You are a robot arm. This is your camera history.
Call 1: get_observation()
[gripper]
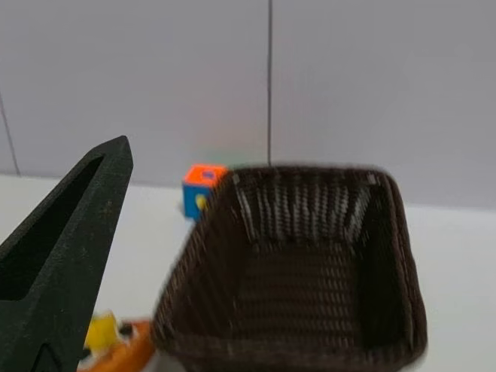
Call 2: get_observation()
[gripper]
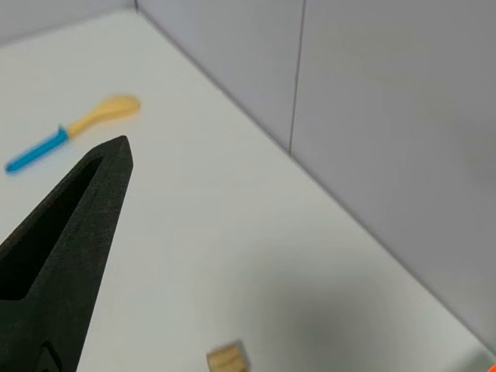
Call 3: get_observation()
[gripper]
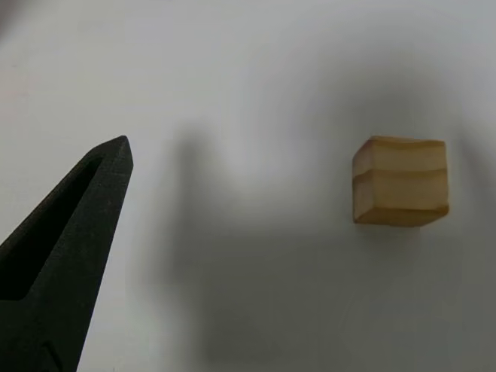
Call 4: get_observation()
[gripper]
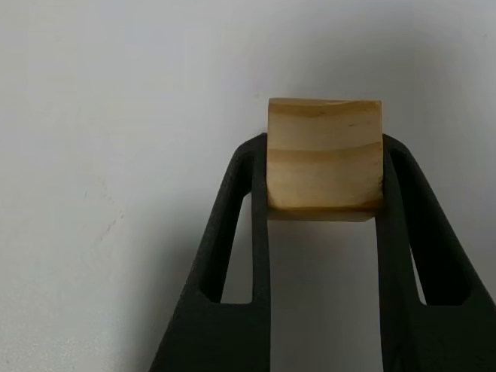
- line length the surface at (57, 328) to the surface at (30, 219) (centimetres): 3
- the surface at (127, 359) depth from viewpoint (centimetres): 14
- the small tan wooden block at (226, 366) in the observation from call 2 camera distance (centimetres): 42
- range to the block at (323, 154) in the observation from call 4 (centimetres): 12
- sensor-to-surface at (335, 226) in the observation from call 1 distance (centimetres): 59
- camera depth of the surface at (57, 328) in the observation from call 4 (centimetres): 14
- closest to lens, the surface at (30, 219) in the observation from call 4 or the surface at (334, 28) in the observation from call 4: surface at (30, 219) in the observation from call 4
